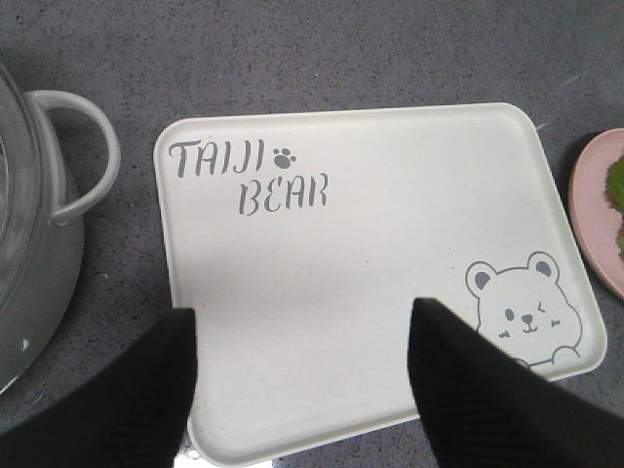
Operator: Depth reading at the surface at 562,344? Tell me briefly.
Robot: 43.4 cm, roughly.
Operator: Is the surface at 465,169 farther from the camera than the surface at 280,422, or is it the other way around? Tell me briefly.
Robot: Probably the surface at 465,169.
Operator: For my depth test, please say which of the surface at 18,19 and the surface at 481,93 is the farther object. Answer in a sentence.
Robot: That's the surface at 481,93.
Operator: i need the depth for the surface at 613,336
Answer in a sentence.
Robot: I'd estimate 45.6 cm.
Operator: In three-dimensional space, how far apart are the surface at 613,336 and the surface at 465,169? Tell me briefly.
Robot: Around 21.0 cm, point to point.
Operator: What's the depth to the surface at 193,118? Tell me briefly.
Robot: Depth: 39.1 cm.
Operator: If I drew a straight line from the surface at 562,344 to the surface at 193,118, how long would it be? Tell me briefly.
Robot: Around 37.7 cm.
